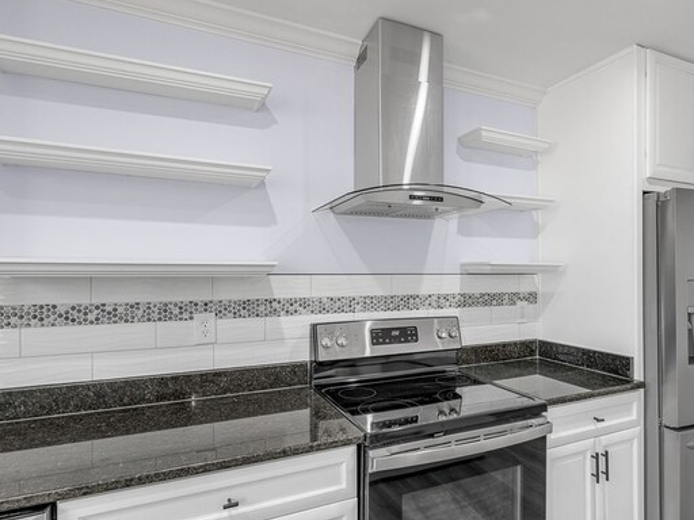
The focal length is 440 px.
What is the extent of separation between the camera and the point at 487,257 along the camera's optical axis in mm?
2380

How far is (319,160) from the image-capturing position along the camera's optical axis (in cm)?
204

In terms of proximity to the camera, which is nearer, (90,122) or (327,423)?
(327,423)

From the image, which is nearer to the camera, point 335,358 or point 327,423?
point 327,423

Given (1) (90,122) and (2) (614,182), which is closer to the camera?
(1) (90,122)

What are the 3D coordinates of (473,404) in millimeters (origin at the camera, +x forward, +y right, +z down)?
(1609, 475, 539)

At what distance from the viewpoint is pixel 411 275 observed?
7.23 feet

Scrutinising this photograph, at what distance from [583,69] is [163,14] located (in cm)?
198

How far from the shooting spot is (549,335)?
7.88 feet

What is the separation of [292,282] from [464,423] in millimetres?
930

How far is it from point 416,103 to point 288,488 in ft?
5.01

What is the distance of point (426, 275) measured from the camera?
224 centimetres

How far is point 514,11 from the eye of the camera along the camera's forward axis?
1.76m

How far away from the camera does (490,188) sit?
2.41 m

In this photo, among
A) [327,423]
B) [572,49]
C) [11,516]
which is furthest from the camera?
[572,49]

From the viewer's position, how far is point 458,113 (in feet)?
7.67

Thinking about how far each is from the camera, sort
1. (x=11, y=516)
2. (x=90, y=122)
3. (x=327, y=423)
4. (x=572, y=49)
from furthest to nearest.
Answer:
1. (x=572, y=49)
2. (x=90, y=122)
3. (x=327, y=423)
4. (x=11, y=516)

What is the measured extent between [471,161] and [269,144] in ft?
3.57

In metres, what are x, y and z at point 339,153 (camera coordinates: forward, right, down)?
(2.08, -0.03, -0.50)

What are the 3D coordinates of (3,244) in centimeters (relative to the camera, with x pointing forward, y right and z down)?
(161, -117, -5)

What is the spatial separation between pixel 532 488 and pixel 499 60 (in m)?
1.94

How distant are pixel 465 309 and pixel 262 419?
1.24m

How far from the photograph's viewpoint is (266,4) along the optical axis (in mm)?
1796
